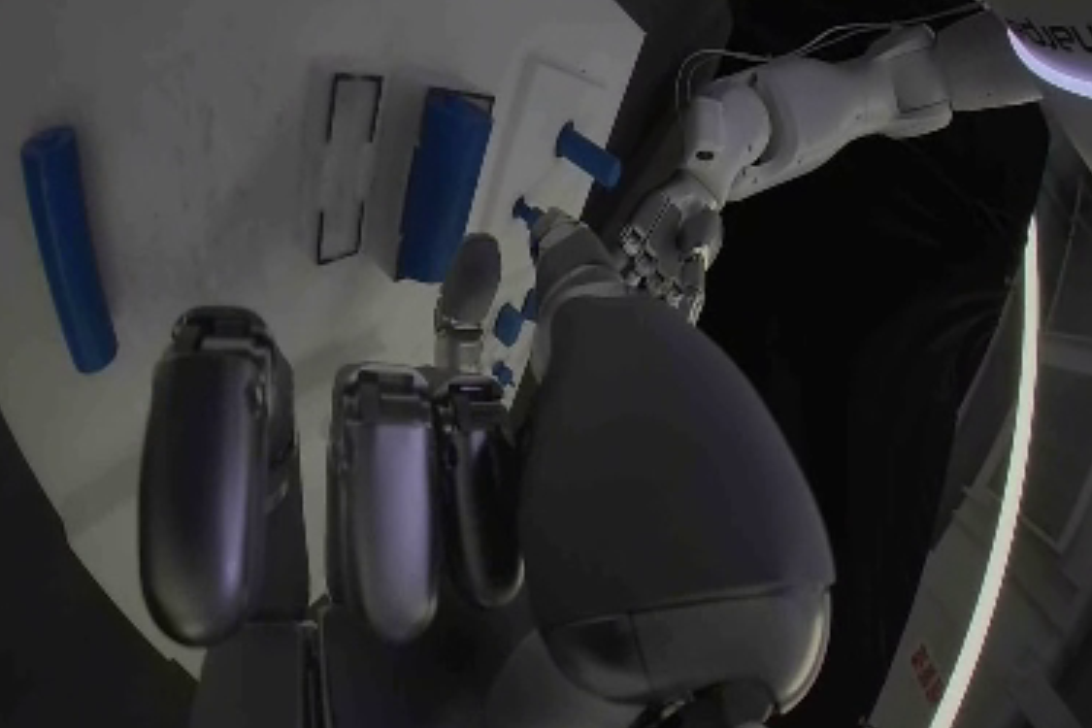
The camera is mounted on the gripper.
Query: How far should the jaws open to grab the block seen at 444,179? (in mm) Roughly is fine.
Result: 25
